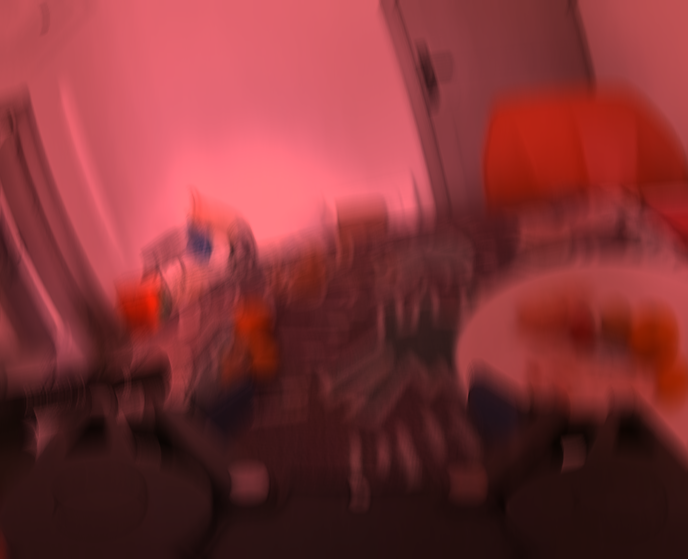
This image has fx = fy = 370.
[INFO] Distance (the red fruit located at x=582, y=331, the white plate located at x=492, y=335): 64 mm
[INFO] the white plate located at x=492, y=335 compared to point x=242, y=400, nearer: point x=242, y=400
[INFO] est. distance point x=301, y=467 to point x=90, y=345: 3213 mm
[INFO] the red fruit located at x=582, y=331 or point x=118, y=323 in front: the red fruit located at x=582, y=331
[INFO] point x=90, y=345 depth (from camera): 2590 mm
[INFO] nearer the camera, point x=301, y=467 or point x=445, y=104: point x=301, y=467
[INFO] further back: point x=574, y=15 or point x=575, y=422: point x=574, y=15
